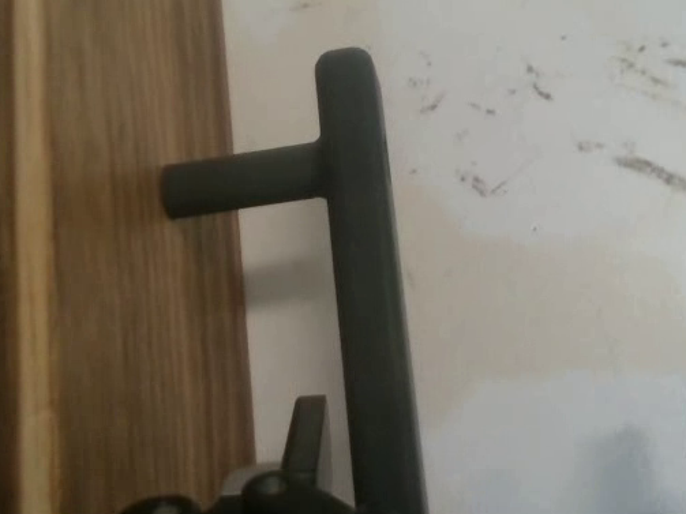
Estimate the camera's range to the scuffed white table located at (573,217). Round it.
About 10 inches from the camera.
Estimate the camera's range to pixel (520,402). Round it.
About 9 inches from the camera.
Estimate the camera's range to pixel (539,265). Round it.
About 10 inches from the camera.
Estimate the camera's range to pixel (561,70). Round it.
About 10 inches from the camera.
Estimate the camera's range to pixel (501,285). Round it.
About 10 inches from the camera.
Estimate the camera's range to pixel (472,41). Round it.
About 11 inches from the camera.
